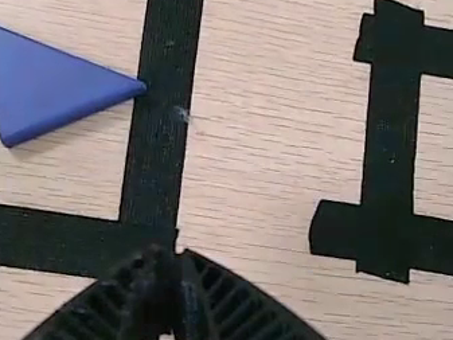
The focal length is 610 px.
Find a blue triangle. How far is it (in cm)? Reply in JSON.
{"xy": [39, 82], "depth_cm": 18.8}
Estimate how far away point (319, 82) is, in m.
0.21
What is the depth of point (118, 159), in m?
0.20
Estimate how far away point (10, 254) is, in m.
0.19
